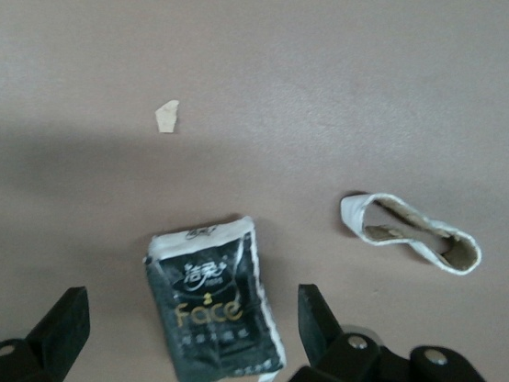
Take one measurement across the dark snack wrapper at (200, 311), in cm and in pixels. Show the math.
True span ≈ 5.1 cm
Opposite edges: (161, 321), (266, 296)
Span in pixels = √((266 - 161)² + (321 - 296)²) = 108 px
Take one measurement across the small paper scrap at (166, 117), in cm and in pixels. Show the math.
True span ≈ 1.6 cm
Opposite edges: (166, 103), (166, 133)
Span in pixels = 133 - 103 = 30 px
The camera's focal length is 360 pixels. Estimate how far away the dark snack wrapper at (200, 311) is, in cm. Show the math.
Depth = focal length · true span / span in pixels = 360 · 5.1 / 108 = 17.0 cm
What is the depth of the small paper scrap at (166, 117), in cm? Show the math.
Depth = focal length · true span / span in pixels = 360 · 1.6 / 30 = 19.2 cm
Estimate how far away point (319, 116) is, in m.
0.190
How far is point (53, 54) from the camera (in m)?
0.185
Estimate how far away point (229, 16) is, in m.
0.185
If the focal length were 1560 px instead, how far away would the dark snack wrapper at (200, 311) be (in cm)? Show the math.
Depth = focal length · true span / span in pixels = 1560 · 5.1 / 108 = 73.7 cm
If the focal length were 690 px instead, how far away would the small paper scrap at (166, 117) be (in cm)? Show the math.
Depth = focal length · true span / span in pixels = 690 · 1.6 / 30 = 36.8 cm
